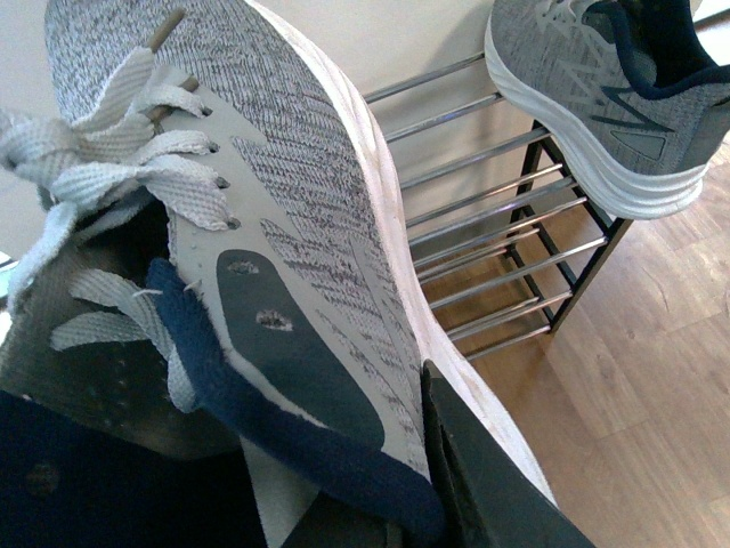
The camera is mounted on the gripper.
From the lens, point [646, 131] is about 264 millimetres away.
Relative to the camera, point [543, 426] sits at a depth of 708 millimetres.
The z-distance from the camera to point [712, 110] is 236 millimetres.
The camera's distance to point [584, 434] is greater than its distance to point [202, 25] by 568 millimetres.
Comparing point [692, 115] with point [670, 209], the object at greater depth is point [670, 209].
